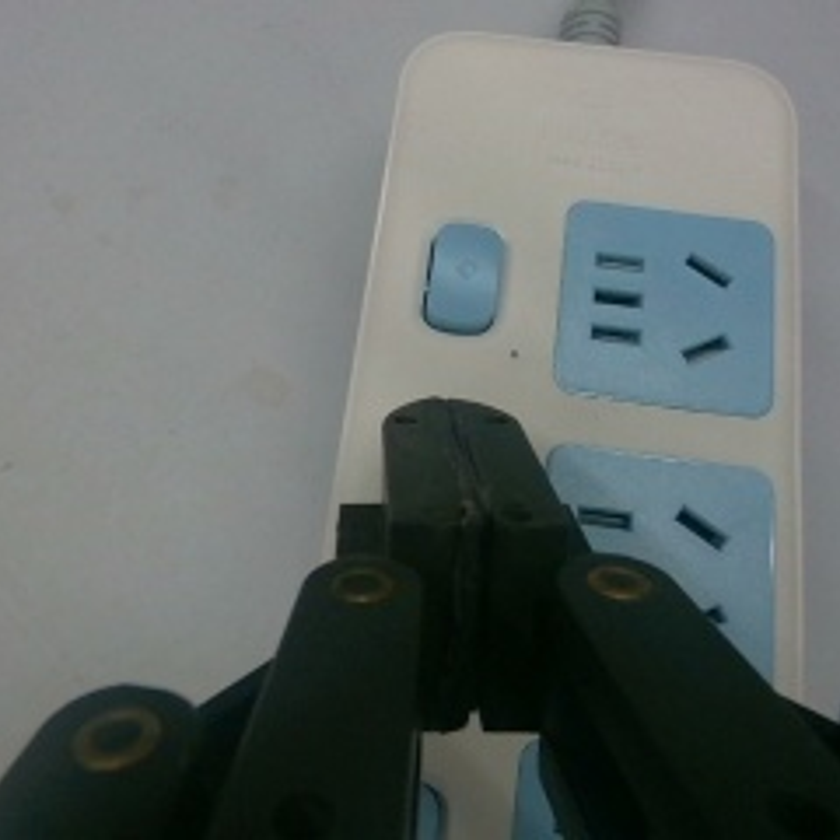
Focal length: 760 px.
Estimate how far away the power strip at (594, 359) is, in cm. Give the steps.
Physical size ≈ 6.8 cm
Edge pixels: (361, 333), (796, 382)
Size in the image = √((796 - 361)² + (382 - 333)²) = 438 px
Distance from the camera = focal length · physical size / size in the image = 760 · 6.8 / 438 = 11.8 cm
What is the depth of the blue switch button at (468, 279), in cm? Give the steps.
Physical size ≈ 1.1 cm
Edge pixels: (427, 275), (497, 283)
Size in the image = √((497 - 427)² + (283 - 275)²) = 70 px
Distance from the camera = focal length · physical size / size in the image = 760 · 1.1 / 70 = 11.9 cm
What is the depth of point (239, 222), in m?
0.161
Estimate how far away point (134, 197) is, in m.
0.163
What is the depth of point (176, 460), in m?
0.147
